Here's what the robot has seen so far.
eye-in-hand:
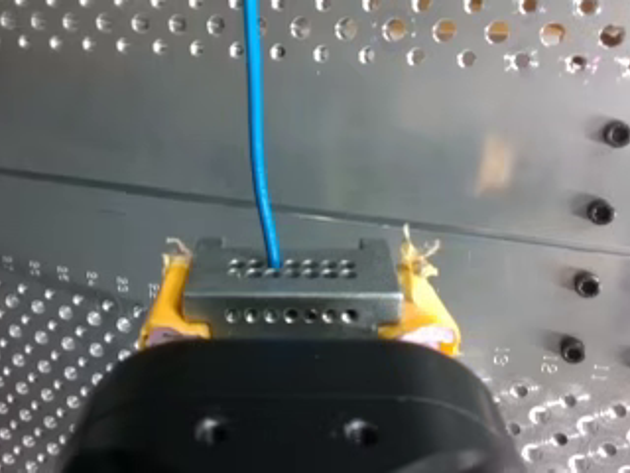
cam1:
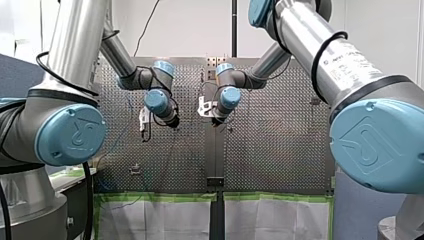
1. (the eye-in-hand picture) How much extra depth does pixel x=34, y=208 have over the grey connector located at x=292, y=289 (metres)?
0.213 m
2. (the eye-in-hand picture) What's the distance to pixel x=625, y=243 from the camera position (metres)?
0.242 m
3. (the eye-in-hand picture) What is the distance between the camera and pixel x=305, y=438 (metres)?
0.072 m
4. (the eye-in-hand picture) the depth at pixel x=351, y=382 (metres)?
0.080 m
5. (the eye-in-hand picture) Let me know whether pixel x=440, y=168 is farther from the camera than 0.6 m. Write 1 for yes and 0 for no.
0
